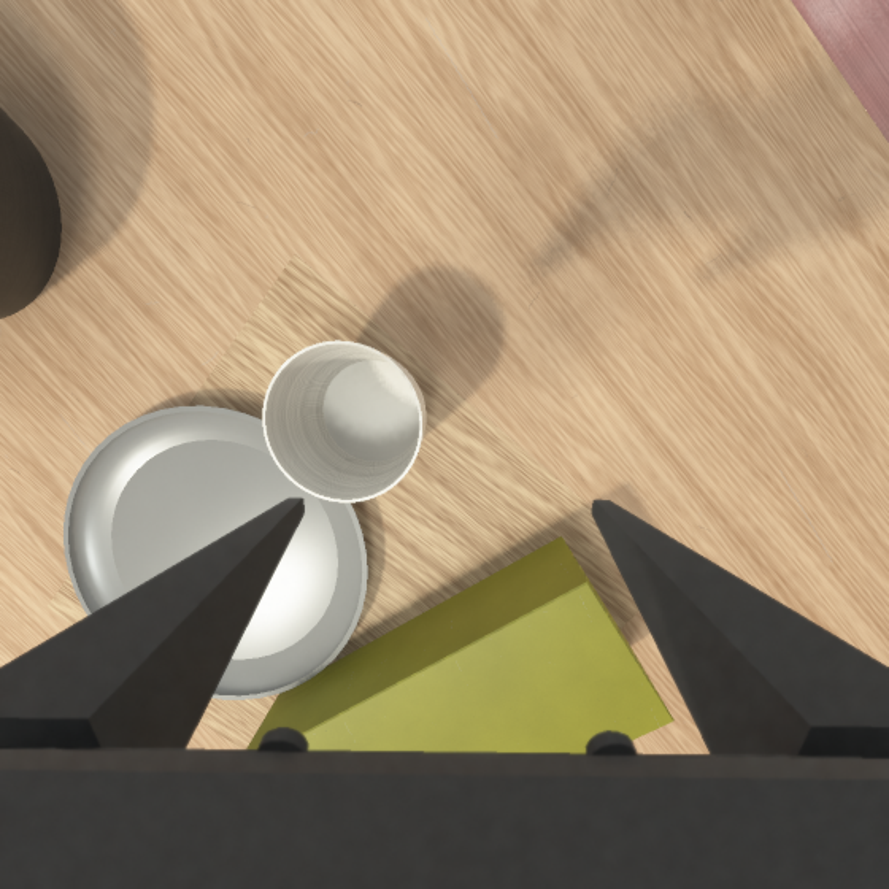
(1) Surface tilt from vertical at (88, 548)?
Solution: 63°
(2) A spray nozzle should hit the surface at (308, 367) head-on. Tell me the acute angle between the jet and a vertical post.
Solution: 86°
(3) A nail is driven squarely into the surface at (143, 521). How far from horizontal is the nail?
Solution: 90°
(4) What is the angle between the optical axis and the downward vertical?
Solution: 10°
